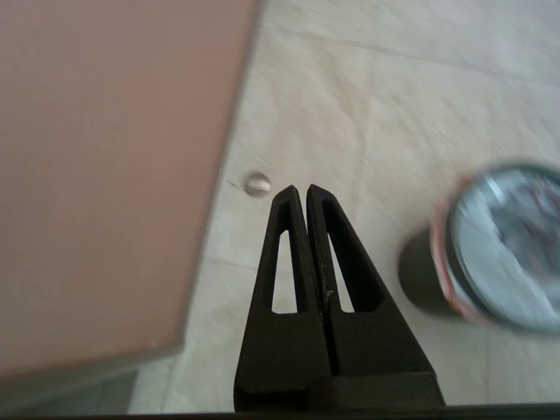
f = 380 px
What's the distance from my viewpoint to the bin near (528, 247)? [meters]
0.633 meters
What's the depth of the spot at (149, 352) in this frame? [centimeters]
53.3 centimeters
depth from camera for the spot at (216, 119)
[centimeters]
77.5 centimeters
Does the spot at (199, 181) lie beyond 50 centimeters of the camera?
Yes
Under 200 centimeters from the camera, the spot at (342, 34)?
Yes
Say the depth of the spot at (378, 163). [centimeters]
87.3 centimeters
